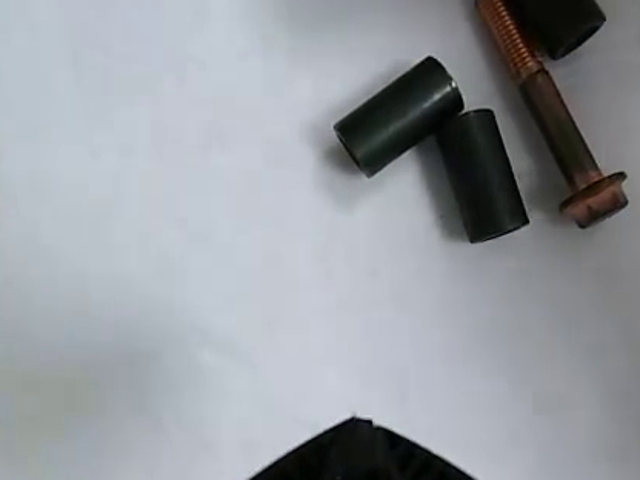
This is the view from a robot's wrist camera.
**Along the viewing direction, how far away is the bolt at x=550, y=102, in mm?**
Close to 198 millimetres.

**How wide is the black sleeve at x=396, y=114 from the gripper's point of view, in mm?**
My estimate is 17 millimetres.

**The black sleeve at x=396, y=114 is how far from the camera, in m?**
0.192 metres, roughly.

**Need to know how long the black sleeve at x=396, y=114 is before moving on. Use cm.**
I'd put the black sleeve at x=396, y=114 at 3.6 centimetres.

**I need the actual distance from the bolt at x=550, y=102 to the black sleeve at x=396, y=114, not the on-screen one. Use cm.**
I'd say 4.4 centimetres.

